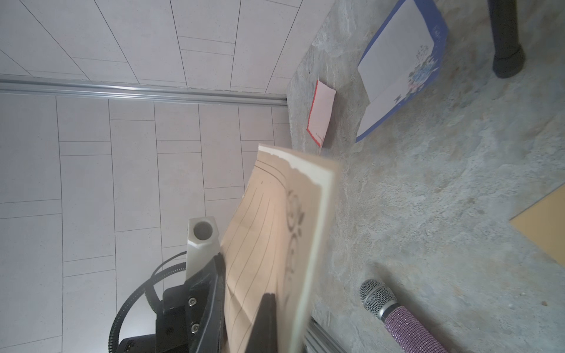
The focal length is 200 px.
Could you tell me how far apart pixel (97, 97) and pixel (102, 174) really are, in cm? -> around 21.3 cm
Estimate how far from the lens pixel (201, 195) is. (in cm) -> around 63.9 cm
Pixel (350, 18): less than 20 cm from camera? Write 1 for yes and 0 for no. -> 0
